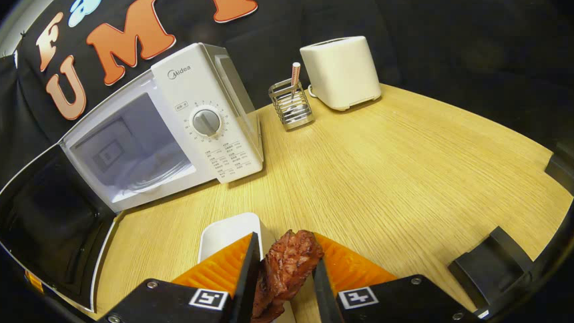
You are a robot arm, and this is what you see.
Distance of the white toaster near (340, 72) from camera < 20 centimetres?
no

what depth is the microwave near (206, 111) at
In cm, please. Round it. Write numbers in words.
twenty-six centimetres

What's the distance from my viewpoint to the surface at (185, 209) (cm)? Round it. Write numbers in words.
thirty-four centimetres

